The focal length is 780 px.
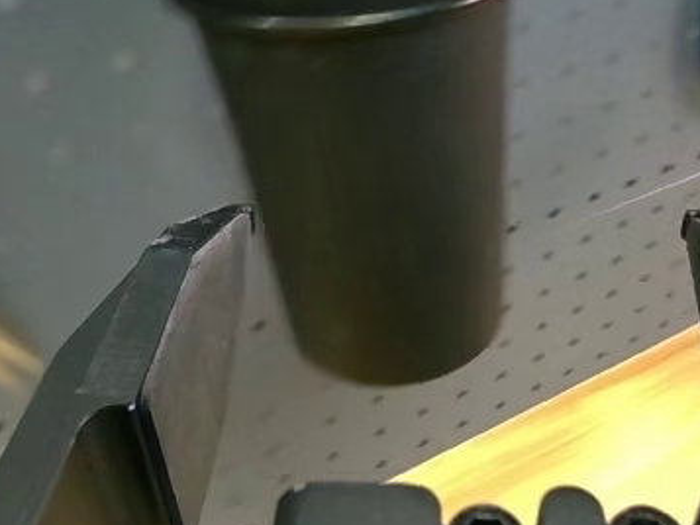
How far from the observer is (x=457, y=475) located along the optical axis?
406 millimetres

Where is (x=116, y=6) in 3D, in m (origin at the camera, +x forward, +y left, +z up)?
(0.218, 0.066, 0.072)

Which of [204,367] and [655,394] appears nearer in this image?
[204,367]

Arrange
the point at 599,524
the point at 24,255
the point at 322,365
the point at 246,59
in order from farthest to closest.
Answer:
the point at 24,255, the point at 322,365, the point at 246,59, the point at 599,524

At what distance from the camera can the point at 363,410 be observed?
0.367m

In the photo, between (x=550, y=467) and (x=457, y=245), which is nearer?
(x=457, y=245)

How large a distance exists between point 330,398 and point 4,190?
170 mm

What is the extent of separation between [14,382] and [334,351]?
0.117 m

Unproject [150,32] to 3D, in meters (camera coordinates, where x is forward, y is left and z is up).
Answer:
(0.226, 0.058, 0.068)

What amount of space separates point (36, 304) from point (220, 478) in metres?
0.128

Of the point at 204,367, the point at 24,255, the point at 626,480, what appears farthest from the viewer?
the point at 626,480

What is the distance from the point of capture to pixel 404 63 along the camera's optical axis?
14.7 centimetres

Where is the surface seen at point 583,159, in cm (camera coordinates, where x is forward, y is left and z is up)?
(33.9, -10.5, 4.7)

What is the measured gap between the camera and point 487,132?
16.9 cm

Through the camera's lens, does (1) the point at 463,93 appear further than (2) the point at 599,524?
Yes

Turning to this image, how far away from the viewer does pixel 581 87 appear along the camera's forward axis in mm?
314

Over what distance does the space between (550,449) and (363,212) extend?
0.936 ft

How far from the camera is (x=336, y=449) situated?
372mm

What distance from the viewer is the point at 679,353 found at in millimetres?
451

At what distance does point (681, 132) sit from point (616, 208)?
4.9 centimetres

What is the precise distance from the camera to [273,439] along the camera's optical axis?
349mm

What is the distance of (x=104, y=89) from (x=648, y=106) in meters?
0.237

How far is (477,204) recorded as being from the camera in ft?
0.584
